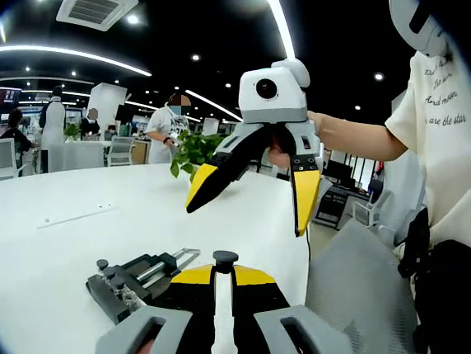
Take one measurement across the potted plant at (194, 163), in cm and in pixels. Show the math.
Real size ≈ 20.7 cm
Endpoints: (190, 180), (202, 134)
Apparent size = √((202 - 190)² + (180 - 134)²) = 48 px
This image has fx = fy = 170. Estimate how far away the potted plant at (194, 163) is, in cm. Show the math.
Depth = focal length × real size / apparent size = 170 × 20.7 / 48 = 73.3 cm
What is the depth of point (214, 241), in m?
0.44
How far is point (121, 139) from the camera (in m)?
2.38
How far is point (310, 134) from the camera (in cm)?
15.0
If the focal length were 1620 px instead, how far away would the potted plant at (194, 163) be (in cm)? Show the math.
Depth = focal length × real size / apparent size = 1620 × 20.7 / 48 = 698.6 cm
